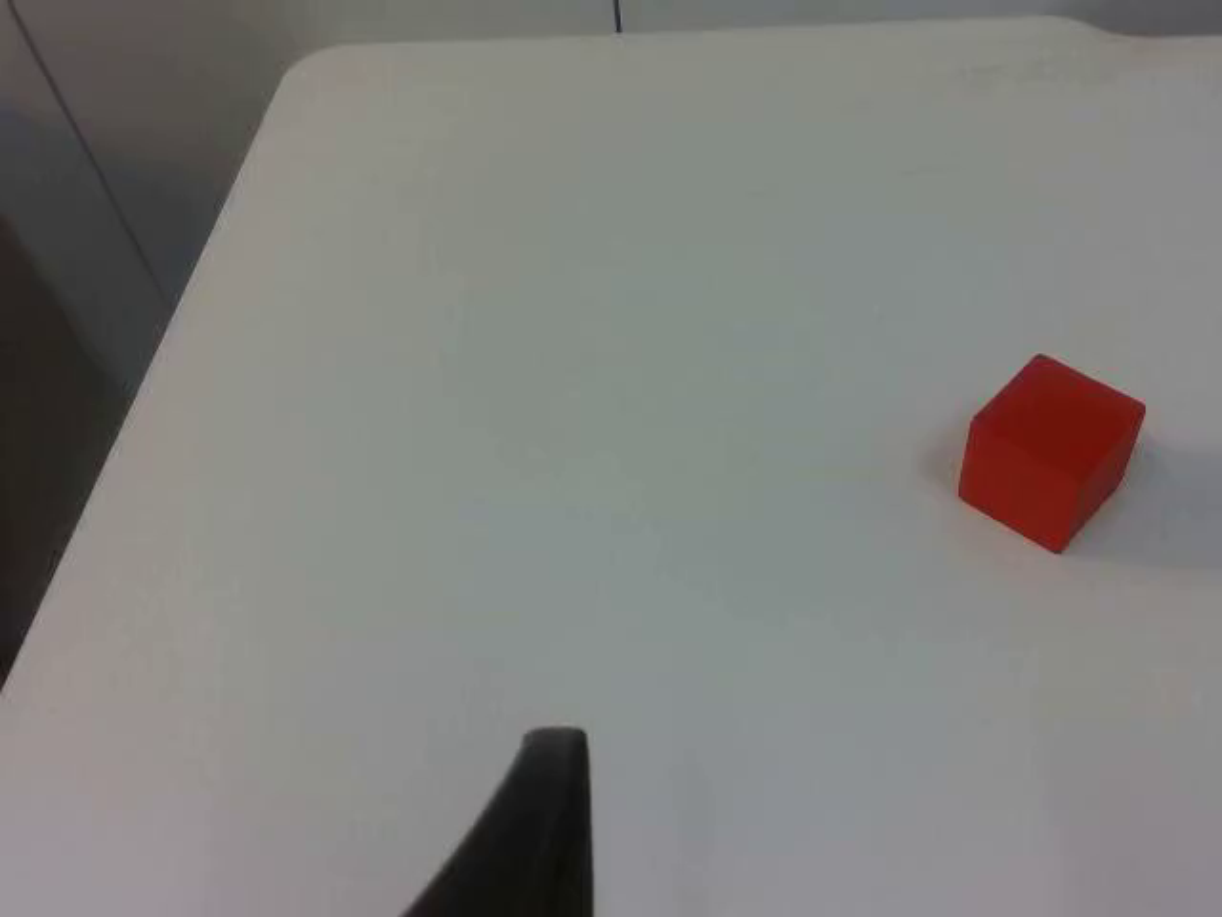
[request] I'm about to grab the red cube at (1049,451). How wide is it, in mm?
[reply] 68 mm.
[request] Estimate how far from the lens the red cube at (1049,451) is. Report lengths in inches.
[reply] 17.4 in.
